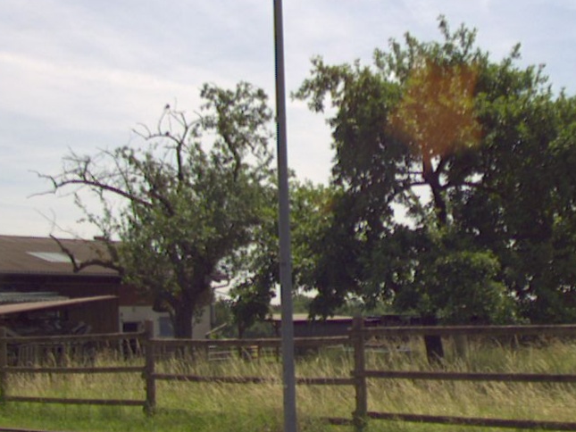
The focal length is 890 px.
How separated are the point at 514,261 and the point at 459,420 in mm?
9748

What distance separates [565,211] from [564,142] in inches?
104

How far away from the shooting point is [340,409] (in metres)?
11.9

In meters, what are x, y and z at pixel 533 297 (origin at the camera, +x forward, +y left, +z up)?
(19.07, -5.31, -1.71)

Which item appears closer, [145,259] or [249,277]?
[249,277]

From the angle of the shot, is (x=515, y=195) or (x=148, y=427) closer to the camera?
(x=148, y=427)

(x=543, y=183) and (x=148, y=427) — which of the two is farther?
(x=543, y=183)

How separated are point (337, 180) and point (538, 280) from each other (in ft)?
16.8

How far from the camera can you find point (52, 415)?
1440 centimetres

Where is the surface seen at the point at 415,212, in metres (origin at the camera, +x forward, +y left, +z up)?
(22.04, -3.15, 0.07)

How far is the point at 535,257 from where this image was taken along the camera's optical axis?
18229 mm

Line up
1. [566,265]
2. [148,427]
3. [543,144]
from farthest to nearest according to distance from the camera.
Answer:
1. [543,144]
2. [566,265]
3. [148,427]

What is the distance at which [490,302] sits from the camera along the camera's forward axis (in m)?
16.8

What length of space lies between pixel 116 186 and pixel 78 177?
4.07 feet

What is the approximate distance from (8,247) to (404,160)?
2816cm

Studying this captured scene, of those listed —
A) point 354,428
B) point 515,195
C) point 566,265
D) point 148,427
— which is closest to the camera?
point 354,428

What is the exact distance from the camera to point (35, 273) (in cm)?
3724

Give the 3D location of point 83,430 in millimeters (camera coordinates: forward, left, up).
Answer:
(12875, 3006, -3064)

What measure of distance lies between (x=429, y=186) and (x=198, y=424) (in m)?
11.2

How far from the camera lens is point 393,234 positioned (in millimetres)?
22028

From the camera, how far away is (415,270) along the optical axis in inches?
705

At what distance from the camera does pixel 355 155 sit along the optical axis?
20.1 m

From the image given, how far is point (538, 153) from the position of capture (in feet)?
63.3
